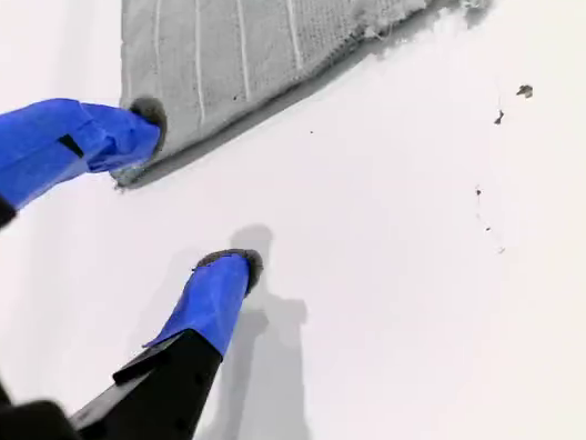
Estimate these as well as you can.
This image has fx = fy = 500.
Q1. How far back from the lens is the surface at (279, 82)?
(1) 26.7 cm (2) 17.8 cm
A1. (2)

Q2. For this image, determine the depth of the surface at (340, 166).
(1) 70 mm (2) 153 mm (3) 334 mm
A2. (2)

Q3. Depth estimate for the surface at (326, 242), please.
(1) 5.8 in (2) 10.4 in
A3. (1)

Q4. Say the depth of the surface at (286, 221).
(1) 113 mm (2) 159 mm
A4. (2)

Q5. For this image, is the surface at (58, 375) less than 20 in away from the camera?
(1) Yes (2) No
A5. (1)

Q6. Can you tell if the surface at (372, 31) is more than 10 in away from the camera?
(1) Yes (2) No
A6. (2)

